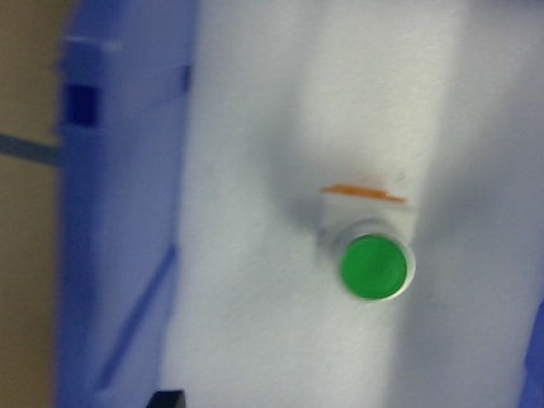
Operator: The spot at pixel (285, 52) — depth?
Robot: About 0.262 m from the camera.
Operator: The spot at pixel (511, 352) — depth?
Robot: About 0.298 m from the camera.
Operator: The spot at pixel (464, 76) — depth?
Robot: About 0.261 m from the camera.
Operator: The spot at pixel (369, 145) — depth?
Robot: About 0.272 m from the camera.
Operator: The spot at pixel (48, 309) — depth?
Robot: About 0.313 m from the camera.
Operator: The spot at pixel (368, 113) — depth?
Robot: About 0.268 m from the camera.
